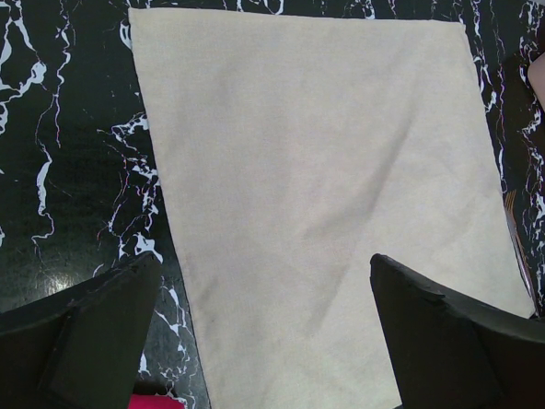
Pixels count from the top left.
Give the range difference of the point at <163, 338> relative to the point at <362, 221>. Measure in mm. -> -98 mm
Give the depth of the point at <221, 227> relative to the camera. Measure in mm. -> 373 mm
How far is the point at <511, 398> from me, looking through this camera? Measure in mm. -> 64 mm
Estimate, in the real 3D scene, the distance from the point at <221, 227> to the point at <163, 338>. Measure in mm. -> 121 mm
